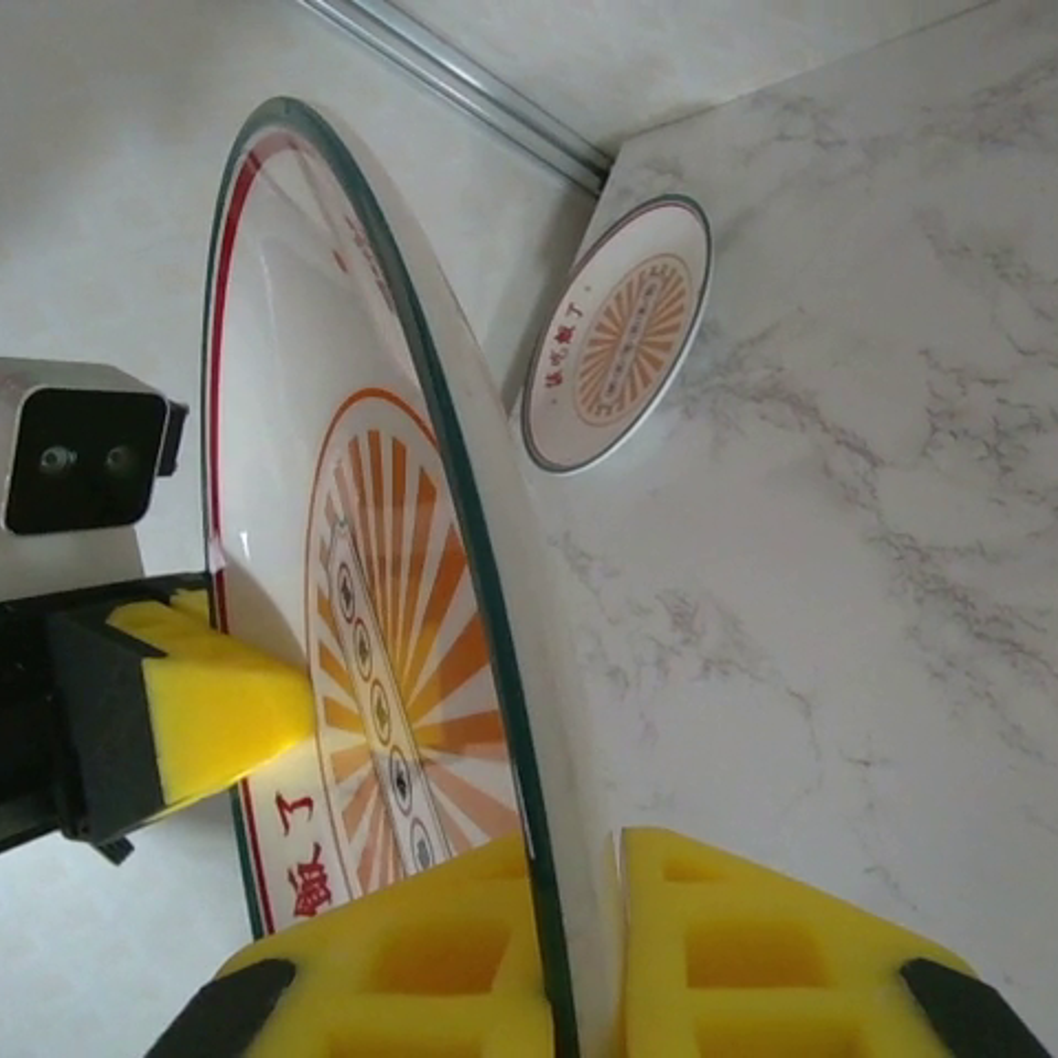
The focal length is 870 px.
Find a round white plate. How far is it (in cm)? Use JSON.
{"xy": [627, 318], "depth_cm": 60.8}
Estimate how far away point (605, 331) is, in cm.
62.6
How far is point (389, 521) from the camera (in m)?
0.149
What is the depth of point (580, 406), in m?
0.620
